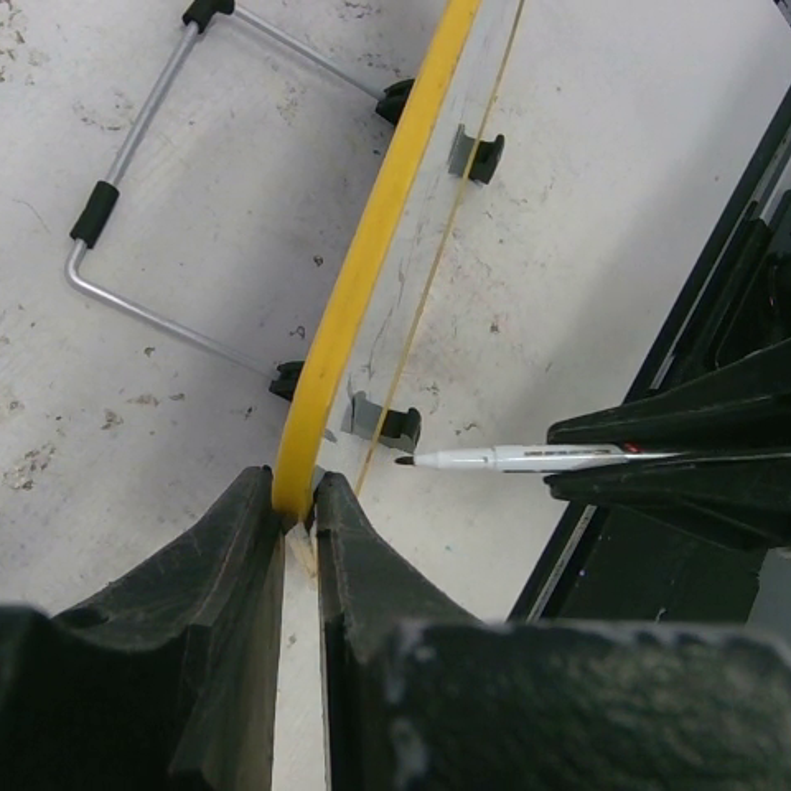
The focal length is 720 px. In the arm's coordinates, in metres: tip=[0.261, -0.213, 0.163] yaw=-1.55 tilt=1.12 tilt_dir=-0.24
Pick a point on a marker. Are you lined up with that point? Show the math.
Marker: pixel (506, 457)
Spot straight below the gripper: (128, 504)
Offset right in the image: about 0.113 m
Offset up in the image: about 0.018 m
Image right, in the arm's axes = (cos(yaw), sin(yaw)) = (cos(-1.55), sin(-1.55)) = (0.021, -1.000)
Image up, in the arm's axes = (-sin(yaw), cos(yaw)) = (1.000, 0.021)
Move = offset right * image right + offset up * image up = 0.113 * (0.021, -1.000) + 0.018 * (1.000, 0.021) = (0.020, -0.113) m
New position = tip + move = (0.261, -0.213) + (0.020, -0.113) = (0.281, -0.326) m
Distance to move = sqrt(0.020^2 + (-0.113)^2) = 0.115 m
Lined up (within 0.02 m)? 0.115 >= 0.02, so no
